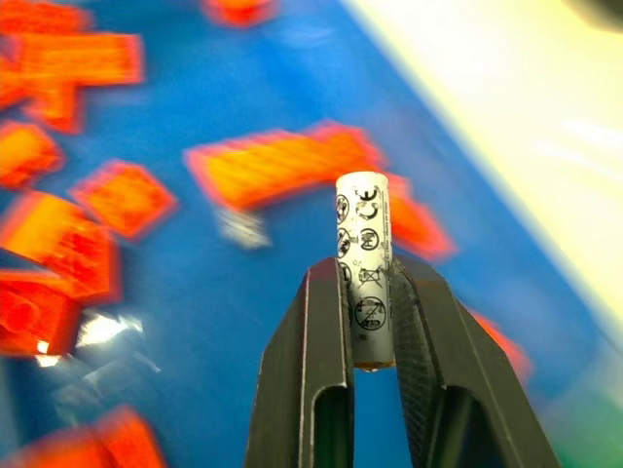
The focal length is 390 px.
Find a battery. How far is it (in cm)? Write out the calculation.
Location: (363, 268)
Opposite edges: (362, 171), (369, 368)
Apparent size = √((369 − 362)² + (368 − 171)²) = 197 px
True size ≈ 4.9 cm
Depth = focal length × true size / apparent size = 390 × 4.9 / 197 = 9.7 cm
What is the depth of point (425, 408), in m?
0.063
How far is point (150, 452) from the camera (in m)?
0.141
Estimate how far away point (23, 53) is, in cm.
20.9
